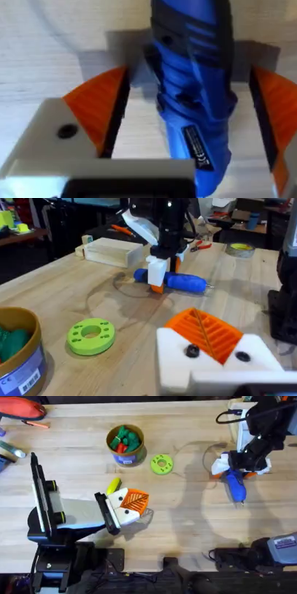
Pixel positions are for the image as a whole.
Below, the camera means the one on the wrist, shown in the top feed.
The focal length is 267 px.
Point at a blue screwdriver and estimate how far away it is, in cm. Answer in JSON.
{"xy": [181, 1], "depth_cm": 13.6}
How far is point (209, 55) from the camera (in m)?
0.153
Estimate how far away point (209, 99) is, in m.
0.167
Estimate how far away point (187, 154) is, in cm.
19.1
